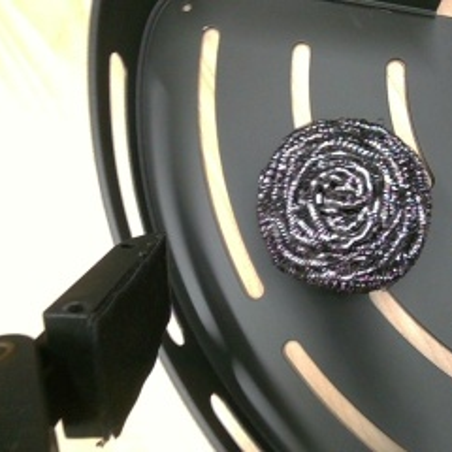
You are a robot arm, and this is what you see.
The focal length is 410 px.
Input: Would you mind estimating how wide the steel wool scouring ball at column 345, row 204 is?
A: 56 millimeters B: 34 millimeters
Output: A: 56 millimeters
